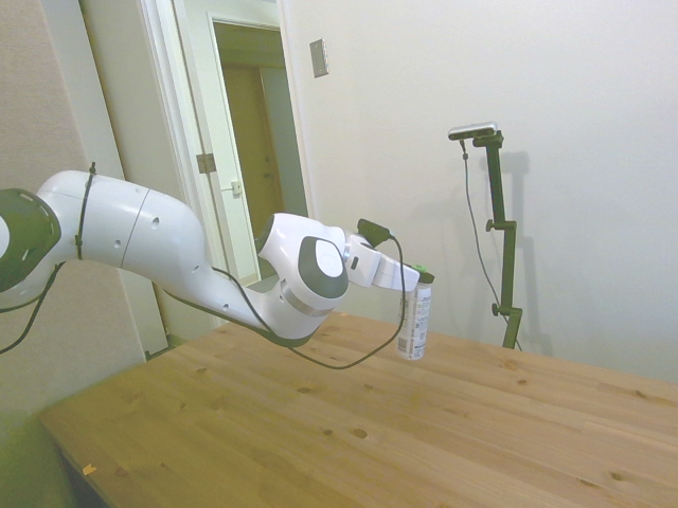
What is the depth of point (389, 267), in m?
0.670
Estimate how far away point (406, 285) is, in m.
0.684
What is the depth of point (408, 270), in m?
0.678
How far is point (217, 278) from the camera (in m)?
0.509
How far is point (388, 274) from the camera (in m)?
0.671
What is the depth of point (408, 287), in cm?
68.6
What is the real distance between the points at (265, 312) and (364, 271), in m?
0.184
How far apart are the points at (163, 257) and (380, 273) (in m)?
0.335
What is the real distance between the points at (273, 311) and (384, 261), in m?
0.204
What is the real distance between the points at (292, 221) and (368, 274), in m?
0.145
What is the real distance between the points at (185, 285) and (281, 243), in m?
0.163
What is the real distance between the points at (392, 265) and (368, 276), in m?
0.044
